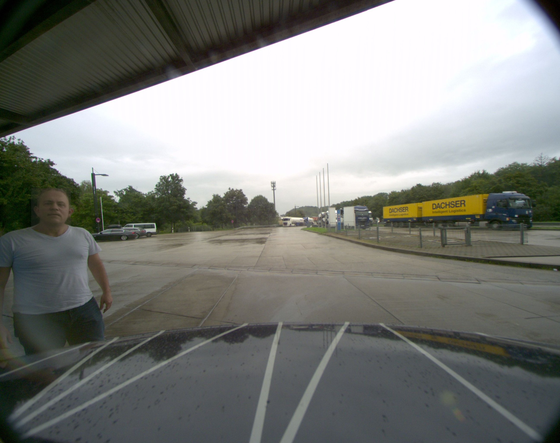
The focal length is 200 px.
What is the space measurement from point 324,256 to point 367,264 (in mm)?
2228

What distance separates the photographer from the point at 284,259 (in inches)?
345

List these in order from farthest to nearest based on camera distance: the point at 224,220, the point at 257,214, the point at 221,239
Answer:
the point at 257,214
the point at 224,220
the point at 221,239

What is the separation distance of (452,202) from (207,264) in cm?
3026

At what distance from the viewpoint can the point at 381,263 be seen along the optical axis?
751cm

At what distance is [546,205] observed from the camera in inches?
1186

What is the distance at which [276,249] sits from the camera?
40.0 ft

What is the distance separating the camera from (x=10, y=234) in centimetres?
136

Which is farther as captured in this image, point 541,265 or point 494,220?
point 494,220

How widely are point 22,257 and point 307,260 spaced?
7.58 meters

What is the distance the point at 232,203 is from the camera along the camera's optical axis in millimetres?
62915

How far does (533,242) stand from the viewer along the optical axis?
37.1ft

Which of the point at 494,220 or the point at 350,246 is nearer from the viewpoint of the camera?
the point at 350,246

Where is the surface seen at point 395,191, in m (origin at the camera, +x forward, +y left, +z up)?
(58.51, -33.93, 9.65)

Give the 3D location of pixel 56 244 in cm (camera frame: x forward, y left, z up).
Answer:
(140, 160, -15)

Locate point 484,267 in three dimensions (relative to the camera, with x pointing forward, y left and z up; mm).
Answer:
(6256, -6476, -1394)

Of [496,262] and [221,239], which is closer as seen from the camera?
[496,262]

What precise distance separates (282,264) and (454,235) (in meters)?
7.80

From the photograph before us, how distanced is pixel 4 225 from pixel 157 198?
45934mm

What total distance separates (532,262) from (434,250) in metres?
2.83

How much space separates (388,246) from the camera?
35.2 ft

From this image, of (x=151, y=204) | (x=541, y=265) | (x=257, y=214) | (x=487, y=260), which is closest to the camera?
(x=541, y=265)

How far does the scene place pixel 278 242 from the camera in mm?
16053
